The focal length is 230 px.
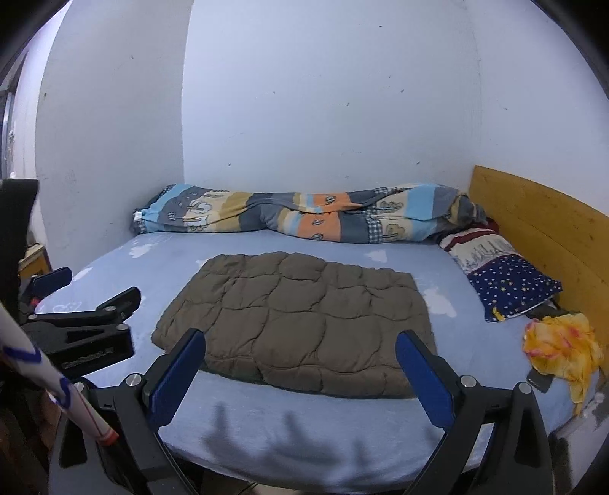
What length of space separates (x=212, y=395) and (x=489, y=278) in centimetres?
85.9

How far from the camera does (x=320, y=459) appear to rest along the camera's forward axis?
25.2cm

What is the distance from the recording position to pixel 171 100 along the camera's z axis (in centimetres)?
105.6

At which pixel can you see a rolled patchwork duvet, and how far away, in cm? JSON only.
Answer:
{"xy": [305, 217], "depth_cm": 96.3}

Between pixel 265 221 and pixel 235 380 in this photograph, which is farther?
pixel 265 221

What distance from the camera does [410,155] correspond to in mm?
1180

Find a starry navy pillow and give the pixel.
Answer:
(510, 282)

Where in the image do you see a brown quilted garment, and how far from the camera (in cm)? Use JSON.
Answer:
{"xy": [301, 316], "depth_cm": 39.1}

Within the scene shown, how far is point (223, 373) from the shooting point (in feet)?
1.243

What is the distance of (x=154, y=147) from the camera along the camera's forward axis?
1.057 m

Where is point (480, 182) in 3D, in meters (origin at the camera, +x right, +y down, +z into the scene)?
(1.089, -0.493, 1.044)

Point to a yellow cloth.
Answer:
(560, 343)

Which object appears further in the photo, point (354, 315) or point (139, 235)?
point (139, 235)

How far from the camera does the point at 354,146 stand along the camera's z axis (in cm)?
121.4

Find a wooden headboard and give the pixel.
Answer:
(541, 229)

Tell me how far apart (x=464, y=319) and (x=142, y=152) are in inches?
62.12

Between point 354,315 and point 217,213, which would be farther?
point 217,213

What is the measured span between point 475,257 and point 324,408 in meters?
0.810

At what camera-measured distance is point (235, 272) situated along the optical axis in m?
0.514

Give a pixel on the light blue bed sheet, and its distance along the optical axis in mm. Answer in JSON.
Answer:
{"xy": [305, 438], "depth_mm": 283}

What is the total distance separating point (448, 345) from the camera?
1.404ft

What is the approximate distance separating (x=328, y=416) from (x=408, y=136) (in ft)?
4.626

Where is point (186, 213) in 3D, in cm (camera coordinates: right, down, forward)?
(-54.3, -23.7, 100.5)
